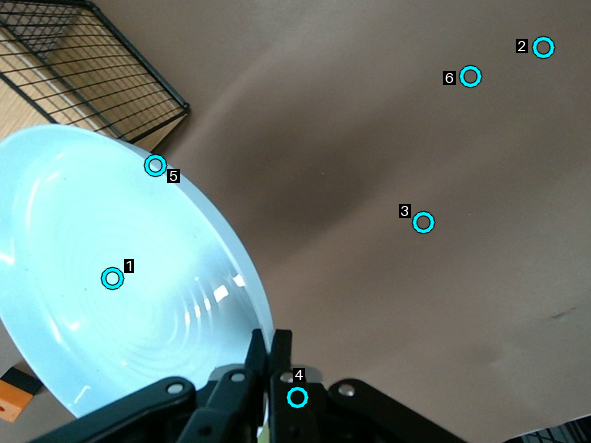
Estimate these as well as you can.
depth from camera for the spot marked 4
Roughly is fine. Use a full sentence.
The scene depth at the spot marked 4 is 107 mm.
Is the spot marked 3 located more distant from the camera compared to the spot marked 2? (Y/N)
Y
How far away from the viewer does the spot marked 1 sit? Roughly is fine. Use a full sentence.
The distance between the lens and the spot marked 1 is 178 mm.
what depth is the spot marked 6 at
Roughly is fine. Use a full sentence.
Along the camera's viewing axis, the spot marked 6 is 391 mm out.
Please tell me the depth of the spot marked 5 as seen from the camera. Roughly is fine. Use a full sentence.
The z-distance from the camera to the spot marked 5 is 127 mm.
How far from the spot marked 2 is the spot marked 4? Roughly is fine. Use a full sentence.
A string stretched from the spot marked 4 to the spot marked 2 would measure 436 mm.
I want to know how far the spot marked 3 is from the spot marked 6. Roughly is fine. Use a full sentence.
From the spot marked 3 to the spot marked 6 it is 188 mm.
